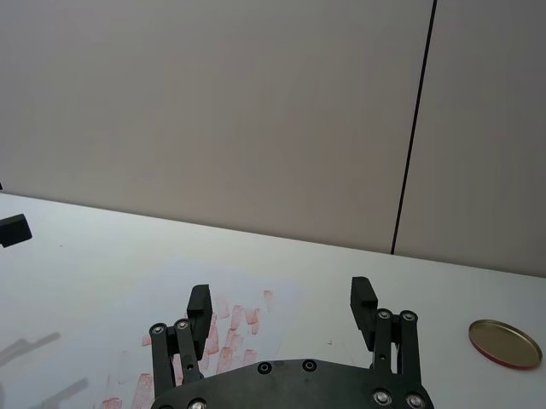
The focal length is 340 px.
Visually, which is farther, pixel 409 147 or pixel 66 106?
pixel 66 106

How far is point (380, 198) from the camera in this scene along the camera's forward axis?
500 millimetres

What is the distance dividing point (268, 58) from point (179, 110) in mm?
170

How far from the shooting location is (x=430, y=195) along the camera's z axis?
1.558 feet

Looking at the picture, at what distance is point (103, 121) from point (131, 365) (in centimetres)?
43.8

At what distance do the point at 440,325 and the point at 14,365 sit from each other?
0.461 meters

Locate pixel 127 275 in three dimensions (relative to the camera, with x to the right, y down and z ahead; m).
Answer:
(-0.201, 0.100, 0.470)

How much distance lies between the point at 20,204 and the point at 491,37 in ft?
2.787

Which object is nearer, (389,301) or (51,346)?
(51,346)

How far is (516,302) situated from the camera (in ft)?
1.388

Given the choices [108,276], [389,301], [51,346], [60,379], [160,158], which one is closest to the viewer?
[60,379]

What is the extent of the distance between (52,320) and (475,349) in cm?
48.1

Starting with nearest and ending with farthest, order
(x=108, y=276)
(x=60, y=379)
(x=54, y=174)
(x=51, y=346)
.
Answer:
(x=60, y=379) → (x=51, y=346) → (x=108, y=276) → (x=54, y=174)

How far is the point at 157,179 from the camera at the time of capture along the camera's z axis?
61.3 centimetres

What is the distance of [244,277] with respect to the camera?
47.1 centimetres

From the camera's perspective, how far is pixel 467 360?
350 mm

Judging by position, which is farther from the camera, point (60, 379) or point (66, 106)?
point (66, 106)

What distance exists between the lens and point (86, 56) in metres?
0.554

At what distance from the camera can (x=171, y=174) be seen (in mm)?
599

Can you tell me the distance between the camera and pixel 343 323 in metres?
0.395

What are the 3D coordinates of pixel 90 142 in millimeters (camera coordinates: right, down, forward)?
(-339, -117, 627)

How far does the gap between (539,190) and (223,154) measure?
0.446m

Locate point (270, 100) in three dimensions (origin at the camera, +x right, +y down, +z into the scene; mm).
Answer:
(1, -152, 490)
